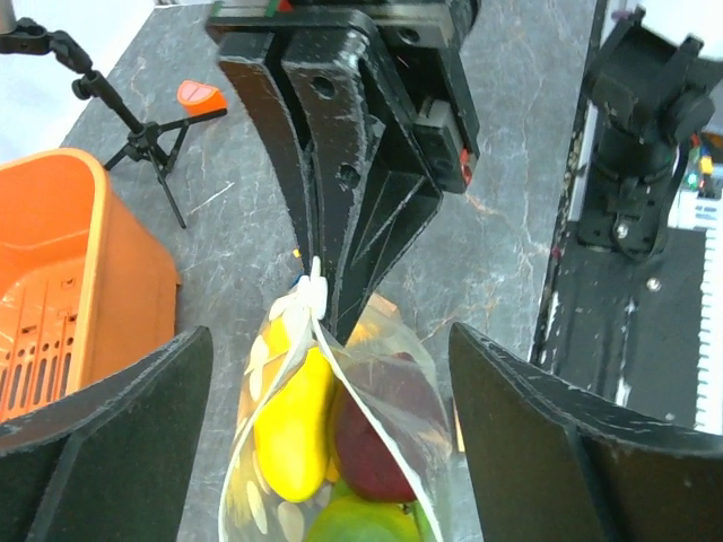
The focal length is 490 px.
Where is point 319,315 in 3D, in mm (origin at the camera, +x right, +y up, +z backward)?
(-16, -16, -179)

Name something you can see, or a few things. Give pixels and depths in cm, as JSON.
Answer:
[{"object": "yellow pepper", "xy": [299, 419], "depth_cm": 29.9}]

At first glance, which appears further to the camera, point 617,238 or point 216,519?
point 617,238

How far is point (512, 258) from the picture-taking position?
467mm

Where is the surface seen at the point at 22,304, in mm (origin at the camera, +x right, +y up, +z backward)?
(-396, -39, -544)

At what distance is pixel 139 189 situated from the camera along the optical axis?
62.3cm

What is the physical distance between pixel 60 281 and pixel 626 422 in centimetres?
61.2

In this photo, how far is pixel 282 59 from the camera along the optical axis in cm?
13.4

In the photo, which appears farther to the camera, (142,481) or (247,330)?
(247,330)

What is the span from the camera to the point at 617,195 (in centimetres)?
45.9

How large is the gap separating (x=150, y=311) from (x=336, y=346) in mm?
308

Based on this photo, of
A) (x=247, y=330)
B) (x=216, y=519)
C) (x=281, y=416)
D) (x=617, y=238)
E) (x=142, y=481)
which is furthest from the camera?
(x=247, y=330)

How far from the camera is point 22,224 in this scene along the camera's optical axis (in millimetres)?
499

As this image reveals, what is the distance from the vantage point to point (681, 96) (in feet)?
1.19

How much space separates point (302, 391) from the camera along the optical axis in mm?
302

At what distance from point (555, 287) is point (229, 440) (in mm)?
327

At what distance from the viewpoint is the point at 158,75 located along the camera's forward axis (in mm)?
732

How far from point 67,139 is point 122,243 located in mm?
422
